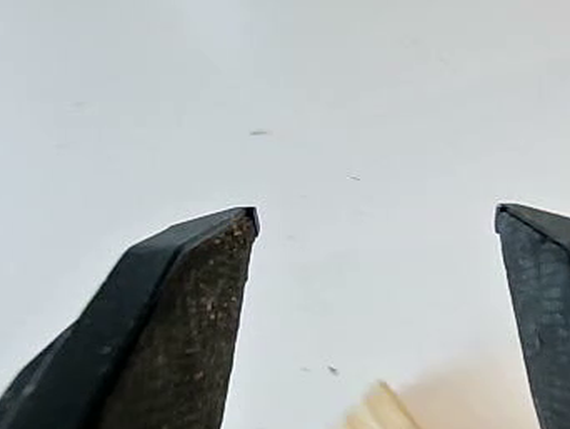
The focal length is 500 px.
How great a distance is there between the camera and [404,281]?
178mm

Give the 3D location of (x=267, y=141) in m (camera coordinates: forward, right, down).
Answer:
(0.252, -0.008, -0.037)

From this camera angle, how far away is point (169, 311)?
70mm

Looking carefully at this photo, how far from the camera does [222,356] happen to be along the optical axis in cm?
8.7

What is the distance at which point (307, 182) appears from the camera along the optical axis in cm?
22.6

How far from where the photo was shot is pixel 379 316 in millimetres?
172

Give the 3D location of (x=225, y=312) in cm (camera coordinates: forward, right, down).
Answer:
(9.0, -1.0, 1.7)

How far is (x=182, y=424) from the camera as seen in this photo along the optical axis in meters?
0.07

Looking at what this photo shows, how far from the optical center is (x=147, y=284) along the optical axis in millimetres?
70

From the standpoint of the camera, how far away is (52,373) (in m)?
0.06

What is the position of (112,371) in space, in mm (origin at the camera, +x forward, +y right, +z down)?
(60, -19, 17)

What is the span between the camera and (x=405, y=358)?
15.9 cm
